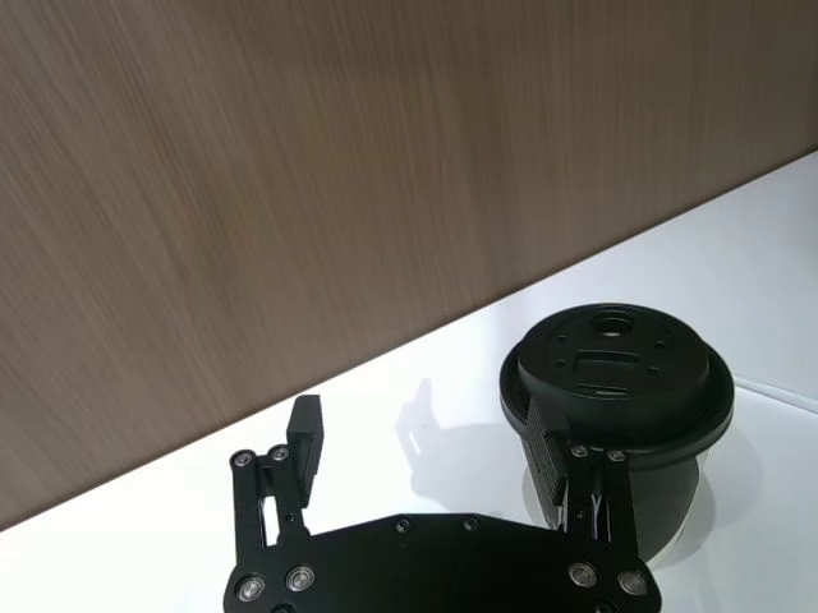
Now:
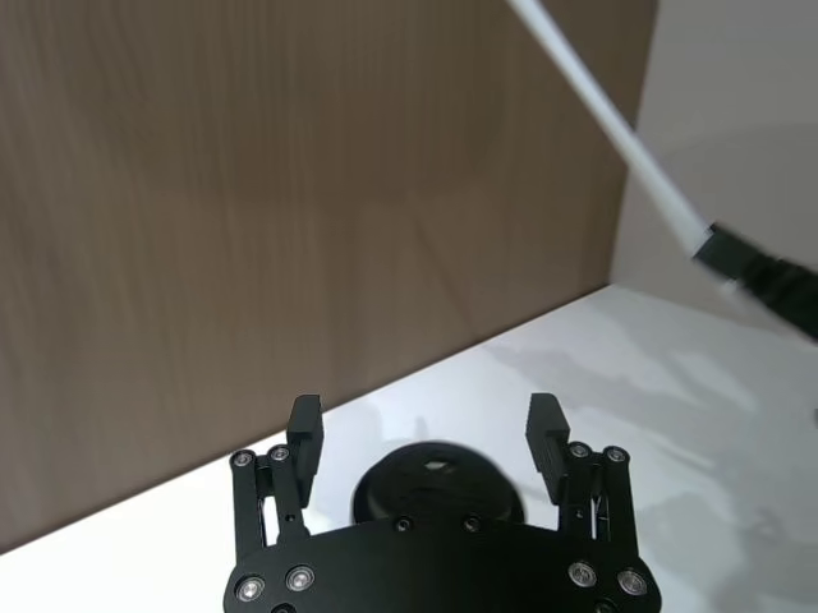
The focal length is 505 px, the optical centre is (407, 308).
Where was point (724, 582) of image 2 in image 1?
out of view
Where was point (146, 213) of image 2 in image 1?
[240, 124]
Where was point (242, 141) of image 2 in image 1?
[326, 31]
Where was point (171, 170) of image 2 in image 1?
[258, 74]
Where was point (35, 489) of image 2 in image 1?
[183, 403]
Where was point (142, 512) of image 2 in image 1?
[276, 426]
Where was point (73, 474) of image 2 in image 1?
[213, 390]
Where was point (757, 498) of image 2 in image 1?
out of view
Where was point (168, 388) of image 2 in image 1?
[286, 307]
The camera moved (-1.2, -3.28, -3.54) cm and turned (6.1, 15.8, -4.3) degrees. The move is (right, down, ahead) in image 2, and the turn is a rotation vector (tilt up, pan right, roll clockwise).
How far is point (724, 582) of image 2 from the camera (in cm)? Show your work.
Same point in image 1: out of view, so can't triangulate
Depth by eye ~ 30.2 cm
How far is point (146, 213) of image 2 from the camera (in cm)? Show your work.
Same point in image 1: (240, 124)
Lens distortion: small
Corrected for the turn = (240, 124) rotated by (-6.1, -15.8, 4.3) degrees = (90, 144)
Disparity in y = 144 - 213 = -69 px
Pixels from centre = 144 - 308 = -164 px
Depth = (focal length * move down - pixels from centre * move ahead) / disparity = (505 * (-3.28) - (-164) * (-3.54)) / (-69) = (-1656.4 - 580.56) / (-69) = -2236.96 / (-69) = 32.4 cm
